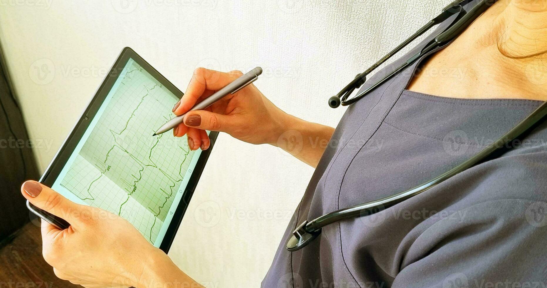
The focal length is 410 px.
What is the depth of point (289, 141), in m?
0.589
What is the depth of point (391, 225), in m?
0.324
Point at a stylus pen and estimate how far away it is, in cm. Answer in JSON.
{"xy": [214, 97], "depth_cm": 48.0}
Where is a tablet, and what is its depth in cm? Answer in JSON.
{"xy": [128, 154], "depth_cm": 47.1}
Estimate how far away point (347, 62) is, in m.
0.622
